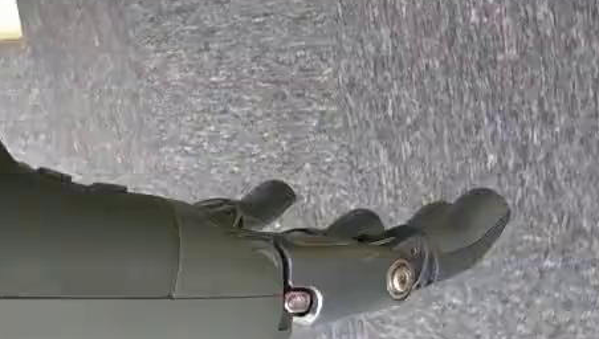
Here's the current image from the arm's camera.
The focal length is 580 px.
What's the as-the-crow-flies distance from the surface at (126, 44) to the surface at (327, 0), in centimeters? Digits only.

51.4

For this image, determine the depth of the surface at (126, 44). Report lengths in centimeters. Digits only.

110.2

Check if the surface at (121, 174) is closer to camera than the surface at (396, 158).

Nope.

